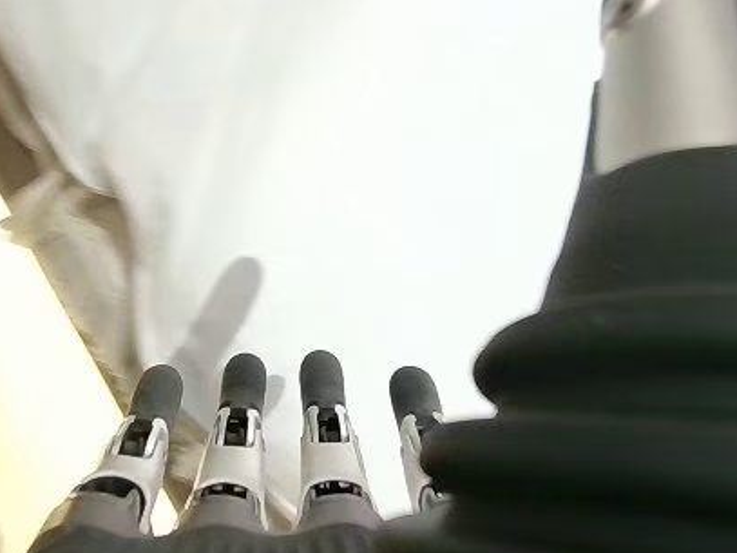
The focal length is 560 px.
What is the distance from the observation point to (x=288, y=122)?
283mm

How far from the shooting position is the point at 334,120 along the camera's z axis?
28.5 centimetres

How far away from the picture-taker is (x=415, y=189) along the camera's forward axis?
0.287 m

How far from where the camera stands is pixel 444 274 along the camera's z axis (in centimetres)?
28.7

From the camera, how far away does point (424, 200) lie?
0.287m

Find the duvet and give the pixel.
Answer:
[341, 67]
